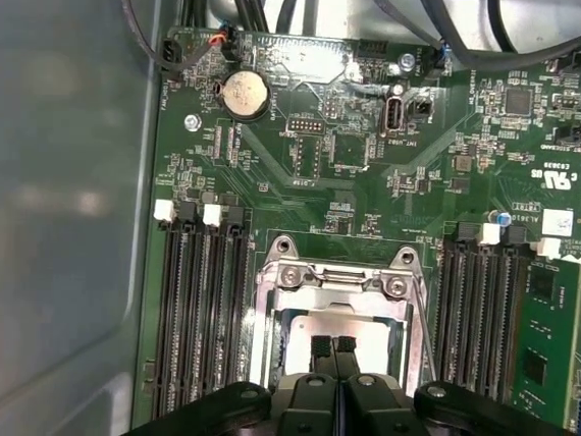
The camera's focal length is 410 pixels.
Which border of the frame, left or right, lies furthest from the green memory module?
left

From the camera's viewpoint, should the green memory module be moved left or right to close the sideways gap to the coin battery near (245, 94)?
left

